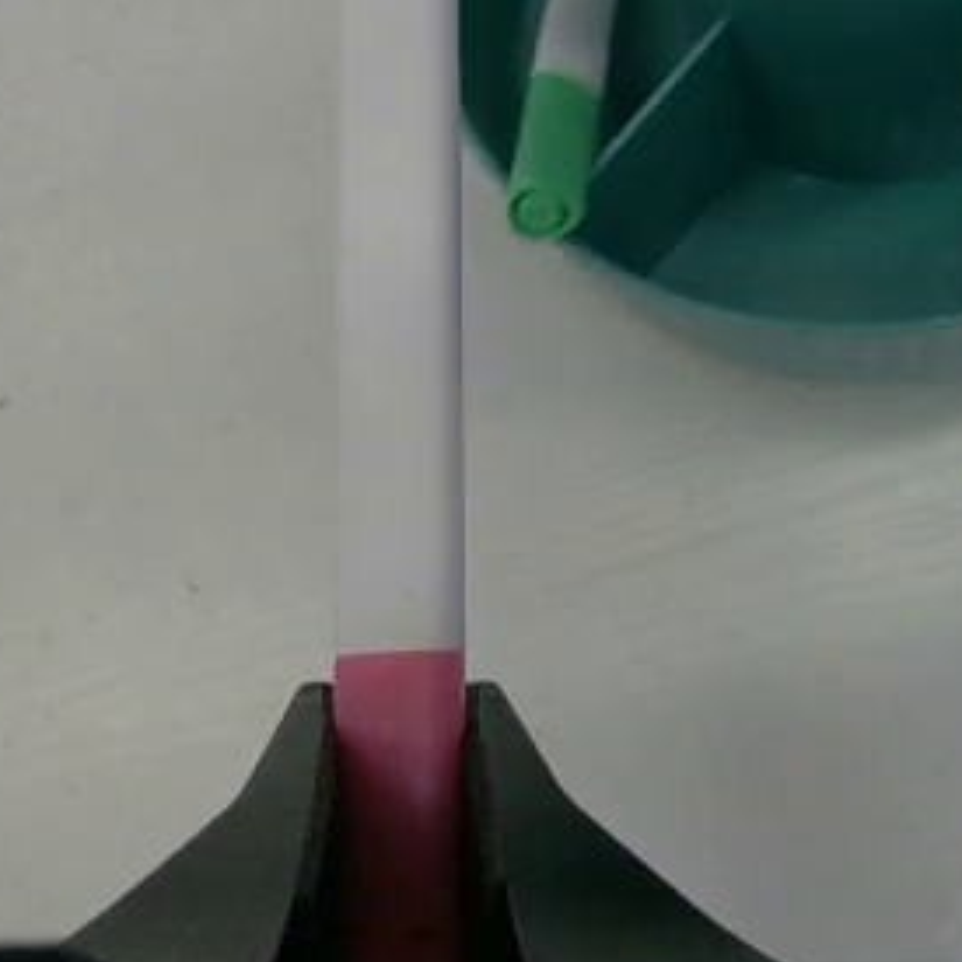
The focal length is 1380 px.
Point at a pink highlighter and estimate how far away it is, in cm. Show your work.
Location: (400, 620)
Edge pixels: (341, 391), (460, 391)
Size in pixels = 460 - 341 = 119 px
True size ≈ 1.1 cm
Depth = focal length * true size / size in pixels = 1380 * 1.1 / 119 = 12.8 cm
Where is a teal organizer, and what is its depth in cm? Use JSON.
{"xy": [897, 173], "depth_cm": 26.5}
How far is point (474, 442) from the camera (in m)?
0.323
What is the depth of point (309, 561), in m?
0.334
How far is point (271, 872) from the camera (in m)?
0.095
